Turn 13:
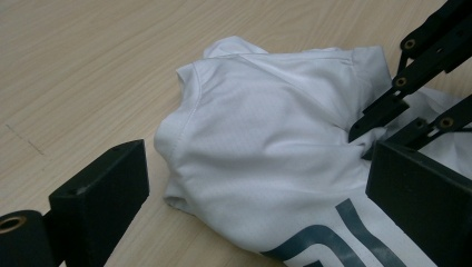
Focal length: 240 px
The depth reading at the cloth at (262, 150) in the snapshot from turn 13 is 139 mm.
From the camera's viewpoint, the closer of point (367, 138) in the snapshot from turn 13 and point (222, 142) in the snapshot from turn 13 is point (222, 142) in the snapshot from turn 13.
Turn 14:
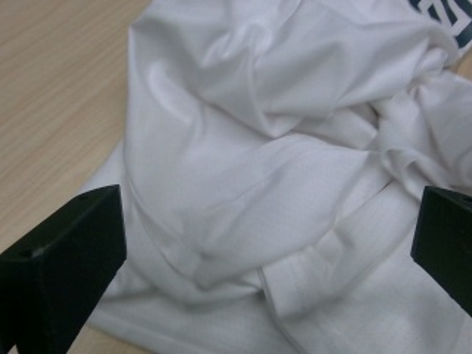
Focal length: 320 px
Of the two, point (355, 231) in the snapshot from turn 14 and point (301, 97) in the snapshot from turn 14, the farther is point (301, 97) in the snapshot from turn 14.
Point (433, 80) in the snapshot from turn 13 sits 250 mm from the camera.
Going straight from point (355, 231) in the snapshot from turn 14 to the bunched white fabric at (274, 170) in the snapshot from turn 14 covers 53 mm.
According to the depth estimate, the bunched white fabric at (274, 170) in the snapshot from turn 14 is 177 mm from the camera.
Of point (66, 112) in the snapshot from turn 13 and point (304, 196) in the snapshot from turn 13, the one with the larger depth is point (66, 112) in the snapshot from turn 13.
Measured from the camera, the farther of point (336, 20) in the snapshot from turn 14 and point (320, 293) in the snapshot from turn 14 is point (336, 20) in the snapshot from turn 14.
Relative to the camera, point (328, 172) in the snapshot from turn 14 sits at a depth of 178 mm.
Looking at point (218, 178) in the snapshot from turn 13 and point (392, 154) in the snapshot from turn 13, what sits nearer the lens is point (392, 154) in the snapshot from turn 13.
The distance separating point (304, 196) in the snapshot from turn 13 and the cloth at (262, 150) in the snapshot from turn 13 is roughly 37 mm.
